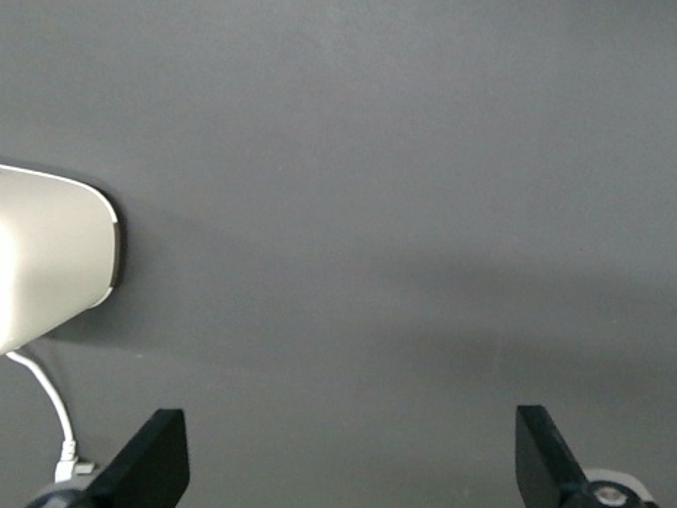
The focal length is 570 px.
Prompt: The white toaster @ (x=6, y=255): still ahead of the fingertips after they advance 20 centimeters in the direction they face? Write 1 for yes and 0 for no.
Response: 1

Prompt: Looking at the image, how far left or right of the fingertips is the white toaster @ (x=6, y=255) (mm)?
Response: 283 millimeters to the left

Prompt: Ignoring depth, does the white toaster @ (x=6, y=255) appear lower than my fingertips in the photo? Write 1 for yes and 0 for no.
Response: 0

